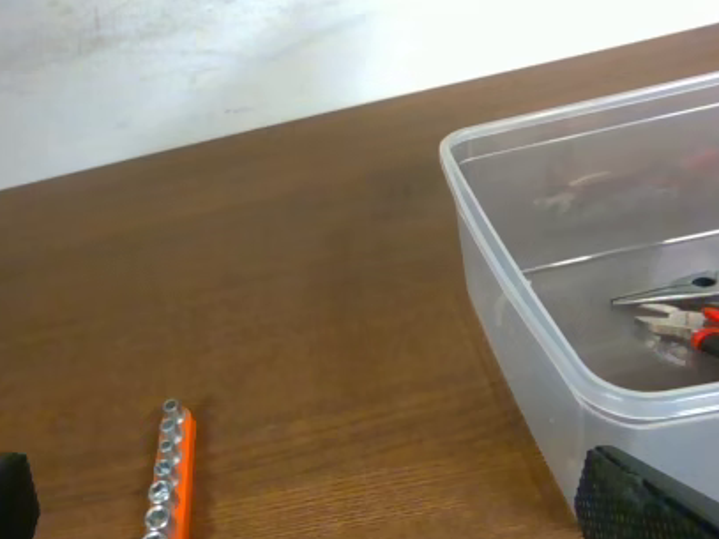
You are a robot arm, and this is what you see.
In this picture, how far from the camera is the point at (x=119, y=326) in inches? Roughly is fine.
about 15 inches
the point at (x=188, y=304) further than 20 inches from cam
no
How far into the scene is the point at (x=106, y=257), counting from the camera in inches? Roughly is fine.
about 18 inches
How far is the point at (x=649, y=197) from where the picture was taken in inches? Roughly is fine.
about 13 inches
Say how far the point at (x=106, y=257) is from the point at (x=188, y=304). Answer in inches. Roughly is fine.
about 5 inches
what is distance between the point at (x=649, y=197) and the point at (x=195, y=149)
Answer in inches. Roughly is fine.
about 17 inches
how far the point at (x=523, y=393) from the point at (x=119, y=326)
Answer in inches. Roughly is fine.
about 11 inches
